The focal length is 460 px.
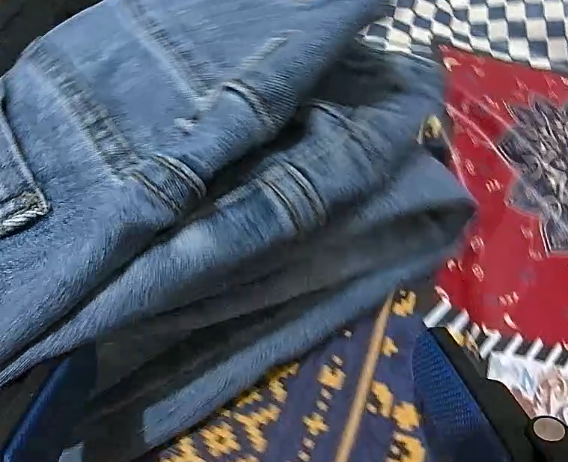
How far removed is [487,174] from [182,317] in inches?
6.68

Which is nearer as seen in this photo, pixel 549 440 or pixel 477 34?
pixel 549 440

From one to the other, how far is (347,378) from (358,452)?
0.083 ft

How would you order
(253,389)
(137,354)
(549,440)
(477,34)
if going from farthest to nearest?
(477,34) > (253,389) > (137,354) > (549,440)

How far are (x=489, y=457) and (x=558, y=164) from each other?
19.5cm

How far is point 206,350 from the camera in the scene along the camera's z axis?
133 mm

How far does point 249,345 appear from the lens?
0.14 meters

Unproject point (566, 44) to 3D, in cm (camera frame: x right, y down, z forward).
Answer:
(20.4, -12.9, 26.6)

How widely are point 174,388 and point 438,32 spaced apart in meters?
0.29

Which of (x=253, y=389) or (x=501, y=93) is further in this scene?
(x=501, y=93)

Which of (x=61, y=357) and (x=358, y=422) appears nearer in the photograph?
(x=61, y=357)

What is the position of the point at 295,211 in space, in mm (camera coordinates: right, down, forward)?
(3, -5, 122)

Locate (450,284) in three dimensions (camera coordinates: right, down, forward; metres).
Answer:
(0.069, 0.022, 0.184)

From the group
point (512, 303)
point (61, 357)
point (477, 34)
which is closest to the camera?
point (61, 357)

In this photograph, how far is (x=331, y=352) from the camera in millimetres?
150

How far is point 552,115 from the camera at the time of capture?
0.773 feet

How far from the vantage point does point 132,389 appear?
0.12 meters

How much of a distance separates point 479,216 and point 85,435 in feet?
0.62

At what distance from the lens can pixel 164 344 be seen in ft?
0.41

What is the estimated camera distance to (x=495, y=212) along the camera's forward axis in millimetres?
209

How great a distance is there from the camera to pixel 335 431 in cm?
13.1

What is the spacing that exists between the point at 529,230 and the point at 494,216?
19mm

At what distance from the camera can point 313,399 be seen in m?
0.14
